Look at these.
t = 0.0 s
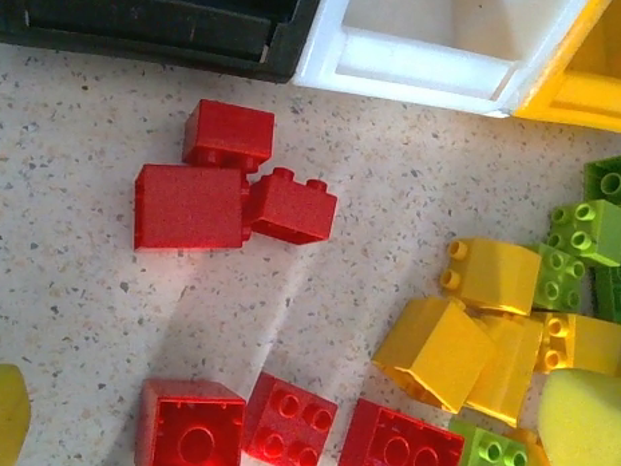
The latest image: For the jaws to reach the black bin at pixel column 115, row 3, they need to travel 6.2 cm left, 5.2 cm up and 13.3 cm forward.
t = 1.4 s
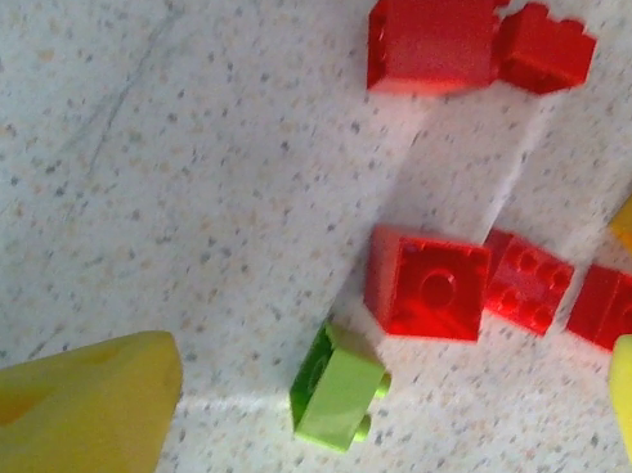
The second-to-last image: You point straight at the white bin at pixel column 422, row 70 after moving 6.3 cm right and 1.9 cm up.
